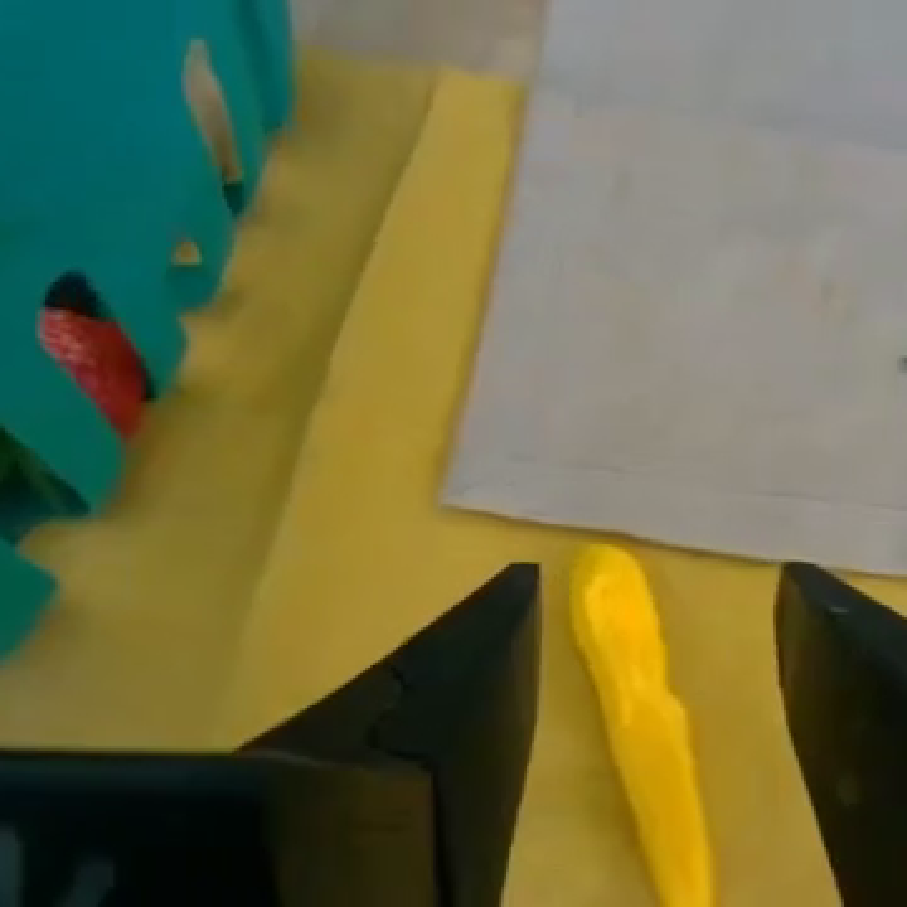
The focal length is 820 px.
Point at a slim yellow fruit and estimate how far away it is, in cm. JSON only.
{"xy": [616, 618], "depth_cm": 15.0}
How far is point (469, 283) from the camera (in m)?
0.19
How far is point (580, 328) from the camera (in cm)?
18.9
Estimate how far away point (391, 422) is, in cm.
17.6
